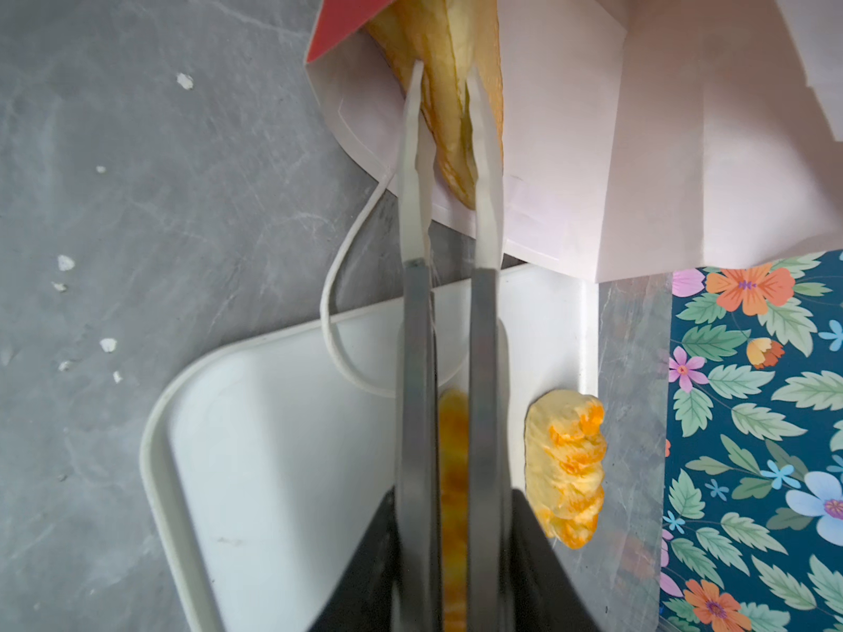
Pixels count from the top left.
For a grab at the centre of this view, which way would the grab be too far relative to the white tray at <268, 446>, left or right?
right
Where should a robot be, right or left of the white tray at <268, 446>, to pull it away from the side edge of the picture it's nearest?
right
